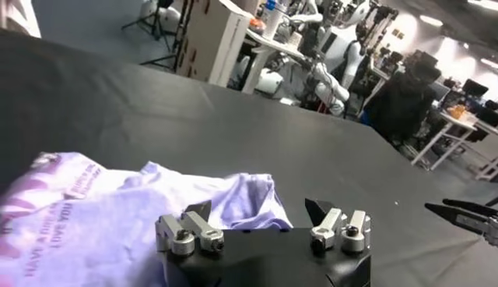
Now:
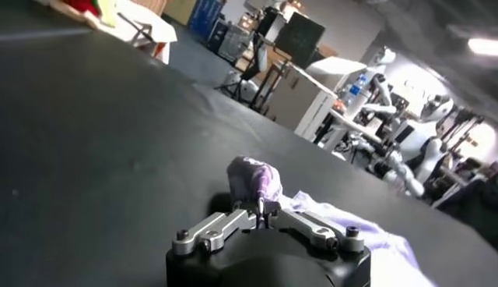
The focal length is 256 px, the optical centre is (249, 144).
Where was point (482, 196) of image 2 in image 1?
[399, 86]
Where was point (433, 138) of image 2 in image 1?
[353, 42]
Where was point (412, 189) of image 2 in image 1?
[339, 95]
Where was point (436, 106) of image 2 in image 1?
[355, 8]
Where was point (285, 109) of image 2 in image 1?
[203, 39]
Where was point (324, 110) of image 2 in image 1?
[240, 34]
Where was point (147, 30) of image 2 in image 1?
out of view
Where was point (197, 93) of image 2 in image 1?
[40, 59]
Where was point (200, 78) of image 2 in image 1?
[108, 14]
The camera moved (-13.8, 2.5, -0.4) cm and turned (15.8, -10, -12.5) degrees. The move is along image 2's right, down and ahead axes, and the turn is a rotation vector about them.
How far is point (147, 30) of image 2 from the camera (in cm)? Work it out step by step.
Same point in image 1: out of view, so can't triangulate
Estimated depth: about 74.8 cm
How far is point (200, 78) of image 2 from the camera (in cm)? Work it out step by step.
Same point in image 1: (108, 14)
Lens distortion: small
Without the rotation = (108, 14) rotated by (-15.8, 10, 12.5) degrees = (191, 81)
Shift in x = 191 - 200 = -9 px, too small to triangulate
Estimated depth: about 360.3 cm
